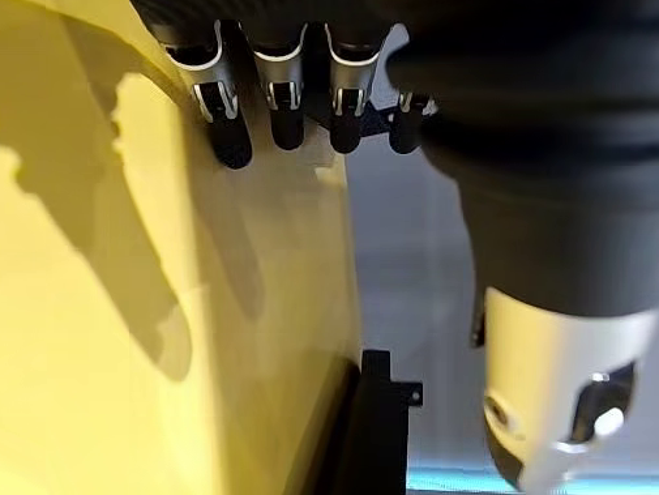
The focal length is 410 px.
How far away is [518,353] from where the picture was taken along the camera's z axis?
0.071 metres

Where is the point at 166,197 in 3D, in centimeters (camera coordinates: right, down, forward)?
(-5.0, -1.5, 12.3)

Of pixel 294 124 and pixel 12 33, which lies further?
pixel 294 124

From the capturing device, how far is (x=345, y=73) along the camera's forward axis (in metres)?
0.140

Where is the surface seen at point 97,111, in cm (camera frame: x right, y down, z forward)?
(-5.8, -3.4, 9.9)

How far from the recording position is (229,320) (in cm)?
15.0

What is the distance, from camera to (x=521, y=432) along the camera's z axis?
7.9 centimetres

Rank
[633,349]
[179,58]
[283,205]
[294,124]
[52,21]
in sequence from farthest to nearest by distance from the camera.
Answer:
[283,205] > [294,124] > [179,58] > [52,21] > [633,349]

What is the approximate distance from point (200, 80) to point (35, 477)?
10.4cm

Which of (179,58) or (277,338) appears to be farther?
(277,338)

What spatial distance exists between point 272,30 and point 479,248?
2.66 inches

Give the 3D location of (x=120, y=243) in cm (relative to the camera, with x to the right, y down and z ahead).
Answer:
(-5.5, -0.1, 10.5)

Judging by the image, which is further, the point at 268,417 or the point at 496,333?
the point at 268,417

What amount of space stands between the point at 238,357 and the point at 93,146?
0.090 meters

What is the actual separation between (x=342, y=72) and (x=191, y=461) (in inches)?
5.34

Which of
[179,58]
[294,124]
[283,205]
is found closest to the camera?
[179,58]

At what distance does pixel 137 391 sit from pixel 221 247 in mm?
59

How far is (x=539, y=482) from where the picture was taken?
0.285ft

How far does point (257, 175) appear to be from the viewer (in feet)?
0.583

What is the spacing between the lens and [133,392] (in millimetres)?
105

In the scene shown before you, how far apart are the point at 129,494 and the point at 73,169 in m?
0.082

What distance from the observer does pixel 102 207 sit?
0.100m

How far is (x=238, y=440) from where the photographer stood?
15.1cm
